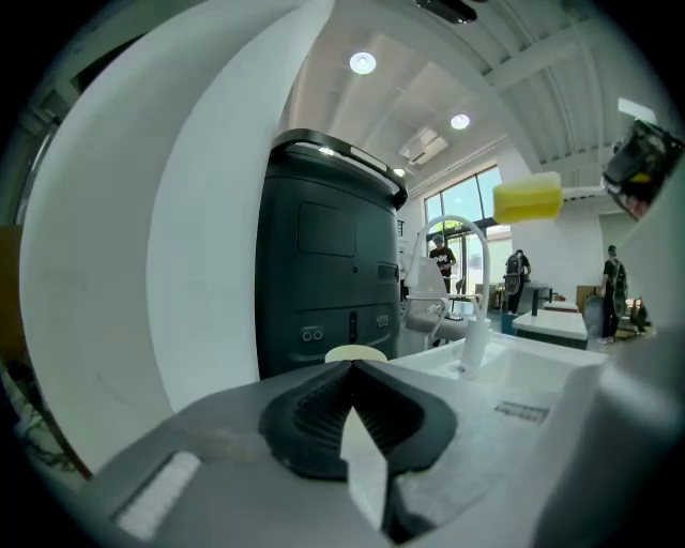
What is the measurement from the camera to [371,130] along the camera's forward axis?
3.886 m

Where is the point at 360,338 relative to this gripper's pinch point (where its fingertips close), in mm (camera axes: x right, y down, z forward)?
(27, 112, 324)

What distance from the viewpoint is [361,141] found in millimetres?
4383

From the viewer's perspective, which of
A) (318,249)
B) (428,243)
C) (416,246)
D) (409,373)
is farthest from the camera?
(428,243)

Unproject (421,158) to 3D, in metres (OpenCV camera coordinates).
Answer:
(2.573, -4.218, 4.593)

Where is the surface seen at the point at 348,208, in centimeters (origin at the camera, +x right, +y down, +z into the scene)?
(0.3, -19.2, 41.3)

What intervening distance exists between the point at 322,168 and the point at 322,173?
0.058 ft

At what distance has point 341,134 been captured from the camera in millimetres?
4160

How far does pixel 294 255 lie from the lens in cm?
33.9

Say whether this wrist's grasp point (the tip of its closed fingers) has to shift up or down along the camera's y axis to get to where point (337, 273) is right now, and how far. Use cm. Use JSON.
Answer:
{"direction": "up", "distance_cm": 6.8}

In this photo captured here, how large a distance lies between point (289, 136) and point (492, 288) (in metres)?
4.905

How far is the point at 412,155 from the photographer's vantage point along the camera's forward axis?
4166 millimetres

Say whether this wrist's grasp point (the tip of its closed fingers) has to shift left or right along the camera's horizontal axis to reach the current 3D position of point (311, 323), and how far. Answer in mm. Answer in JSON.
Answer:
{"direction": "left", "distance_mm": 89}

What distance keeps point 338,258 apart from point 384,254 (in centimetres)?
17.6

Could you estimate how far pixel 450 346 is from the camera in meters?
0.370

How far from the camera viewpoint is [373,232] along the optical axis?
0.467 m

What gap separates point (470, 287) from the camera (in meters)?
4.349

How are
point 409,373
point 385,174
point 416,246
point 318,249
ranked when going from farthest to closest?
1. point 385,174
2. point 318,249
3. point 416,246
4. point 409,373

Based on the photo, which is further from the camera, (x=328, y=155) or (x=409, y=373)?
(x=328, y=155)

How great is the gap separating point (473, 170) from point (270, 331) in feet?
21.187

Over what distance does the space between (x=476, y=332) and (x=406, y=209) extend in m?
7.341

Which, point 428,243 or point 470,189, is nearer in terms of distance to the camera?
point 470,189

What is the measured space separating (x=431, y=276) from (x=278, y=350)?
1.173 m

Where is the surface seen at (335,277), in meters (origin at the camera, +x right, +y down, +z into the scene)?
(-0.029, -0.004, 0.389)

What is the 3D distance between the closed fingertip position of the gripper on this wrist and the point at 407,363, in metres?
0.275

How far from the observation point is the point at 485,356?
1.097ft
